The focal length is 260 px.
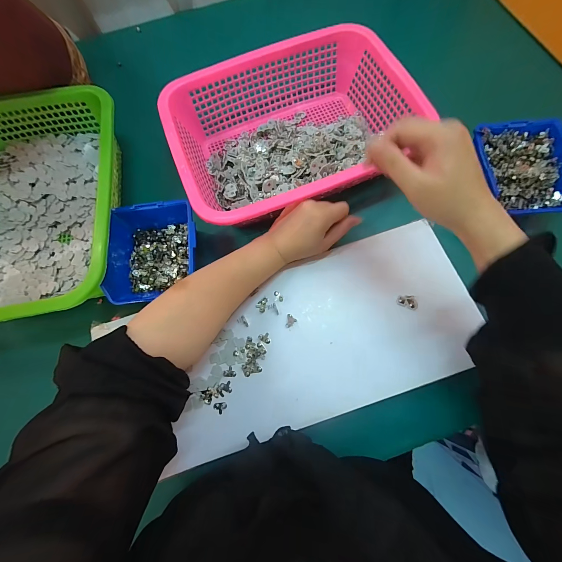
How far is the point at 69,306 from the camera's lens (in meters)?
0.31

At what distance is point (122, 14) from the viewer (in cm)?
54.0

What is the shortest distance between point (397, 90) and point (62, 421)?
0.54 metres

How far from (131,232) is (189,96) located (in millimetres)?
230

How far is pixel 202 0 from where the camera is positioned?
0.57 meters

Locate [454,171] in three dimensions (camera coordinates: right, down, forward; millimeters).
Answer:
(142, -89, 215)

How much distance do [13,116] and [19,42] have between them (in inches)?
5.87

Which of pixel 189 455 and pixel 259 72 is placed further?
pixel 259 72

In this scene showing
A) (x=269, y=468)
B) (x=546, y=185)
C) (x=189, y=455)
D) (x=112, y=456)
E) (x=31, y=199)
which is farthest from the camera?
(x=31, y=199)

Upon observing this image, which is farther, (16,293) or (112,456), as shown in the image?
(16,293)

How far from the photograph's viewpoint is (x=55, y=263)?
0.40 metres

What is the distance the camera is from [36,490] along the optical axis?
0.15 m

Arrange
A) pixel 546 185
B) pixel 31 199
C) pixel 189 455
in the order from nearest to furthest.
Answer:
pixel 189 455 → pixel 546 185 → pixel 31 199

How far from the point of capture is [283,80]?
1.470 feet

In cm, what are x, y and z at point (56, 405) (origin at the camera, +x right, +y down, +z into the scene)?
(-16.6, 9.2, 19.5)

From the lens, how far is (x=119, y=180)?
0.43 m

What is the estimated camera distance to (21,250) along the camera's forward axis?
0.41 metres

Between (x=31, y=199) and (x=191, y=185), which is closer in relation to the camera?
(x=191, y=185)

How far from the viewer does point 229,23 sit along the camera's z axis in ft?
2.07

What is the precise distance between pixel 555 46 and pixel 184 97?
723 mm

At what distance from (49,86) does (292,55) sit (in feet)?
1.25

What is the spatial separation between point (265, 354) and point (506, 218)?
0.938 feet

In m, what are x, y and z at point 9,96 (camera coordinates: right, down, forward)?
(-0.405, -0.275, 0.393)
